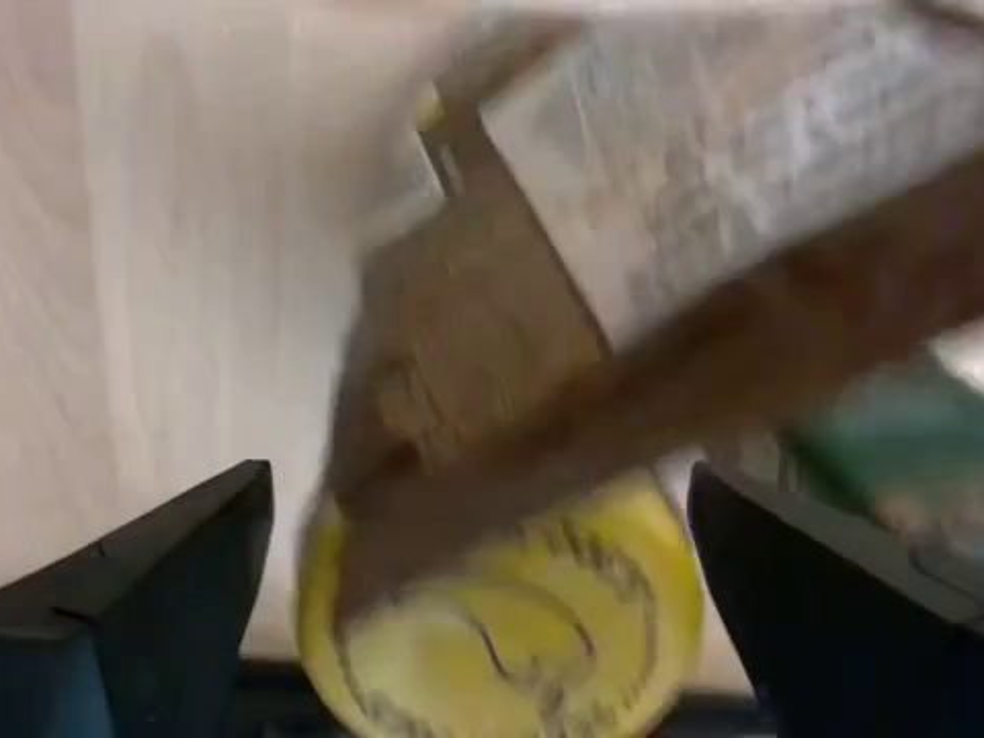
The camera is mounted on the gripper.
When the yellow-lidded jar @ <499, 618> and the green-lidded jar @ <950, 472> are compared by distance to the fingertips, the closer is the yellow-lidded jar.
